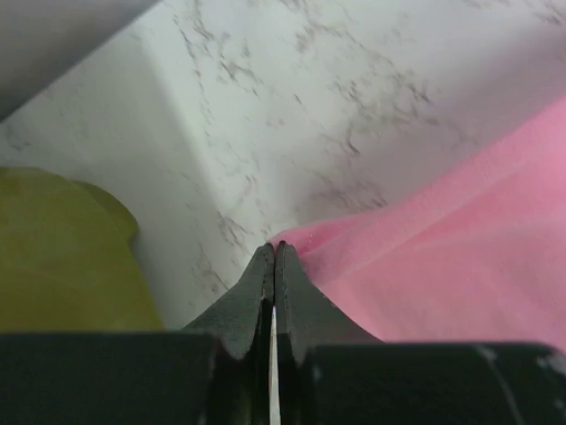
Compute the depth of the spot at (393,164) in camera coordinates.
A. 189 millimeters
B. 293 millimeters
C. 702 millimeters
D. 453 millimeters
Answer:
A
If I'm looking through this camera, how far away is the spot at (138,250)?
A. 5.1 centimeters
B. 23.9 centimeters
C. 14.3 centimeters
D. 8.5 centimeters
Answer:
B
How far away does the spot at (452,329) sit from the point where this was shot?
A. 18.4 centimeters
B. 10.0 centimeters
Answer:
A
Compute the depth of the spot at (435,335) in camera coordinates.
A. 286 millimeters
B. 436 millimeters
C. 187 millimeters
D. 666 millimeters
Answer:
C
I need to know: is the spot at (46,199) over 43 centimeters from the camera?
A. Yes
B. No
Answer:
B
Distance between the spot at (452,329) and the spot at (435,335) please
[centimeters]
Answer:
0.8 centimeters
